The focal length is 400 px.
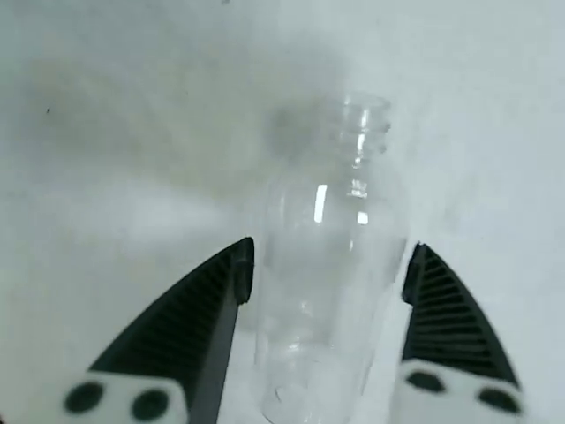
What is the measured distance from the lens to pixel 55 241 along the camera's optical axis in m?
0.15

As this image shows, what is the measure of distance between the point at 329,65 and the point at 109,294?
118mm

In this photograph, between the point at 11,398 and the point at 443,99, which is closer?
the point at 443,99

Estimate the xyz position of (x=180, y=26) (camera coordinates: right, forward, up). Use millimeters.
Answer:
(-33, 119, 55)

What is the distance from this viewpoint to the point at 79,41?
12.0 cm

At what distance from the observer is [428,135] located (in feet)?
0.43

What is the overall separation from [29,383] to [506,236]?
0.679 ft

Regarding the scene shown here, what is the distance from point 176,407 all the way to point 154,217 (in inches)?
3.32

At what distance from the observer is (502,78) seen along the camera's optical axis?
126 mm

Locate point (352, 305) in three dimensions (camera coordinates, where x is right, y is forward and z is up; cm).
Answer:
(2.4, 15.6, -3.6)

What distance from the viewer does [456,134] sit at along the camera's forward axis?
0.434ft

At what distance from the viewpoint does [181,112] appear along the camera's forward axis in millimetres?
128

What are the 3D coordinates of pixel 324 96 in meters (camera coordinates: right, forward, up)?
(0.011, 0.127, 0.037)

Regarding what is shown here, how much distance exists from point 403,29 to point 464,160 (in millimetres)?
48

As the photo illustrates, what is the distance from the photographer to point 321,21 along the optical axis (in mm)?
119

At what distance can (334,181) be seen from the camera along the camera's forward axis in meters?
0.14

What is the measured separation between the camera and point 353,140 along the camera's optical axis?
0.436 feet

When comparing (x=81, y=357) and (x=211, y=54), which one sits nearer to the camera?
(x=211, y=54)

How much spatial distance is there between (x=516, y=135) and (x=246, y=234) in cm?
9.8

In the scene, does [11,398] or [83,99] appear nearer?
[83,99]

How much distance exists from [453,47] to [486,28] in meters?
0.01
